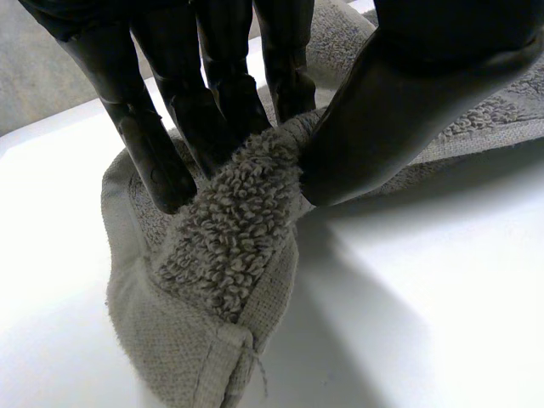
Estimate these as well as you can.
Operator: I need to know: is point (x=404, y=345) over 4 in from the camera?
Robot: yes
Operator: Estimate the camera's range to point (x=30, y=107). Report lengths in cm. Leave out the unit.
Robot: 58.4
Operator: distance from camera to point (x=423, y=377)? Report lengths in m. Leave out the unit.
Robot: 0.155
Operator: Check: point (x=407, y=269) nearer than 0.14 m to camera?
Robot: no
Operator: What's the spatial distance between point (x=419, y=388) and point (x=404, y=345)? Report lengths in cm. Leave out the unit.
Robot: 2.0
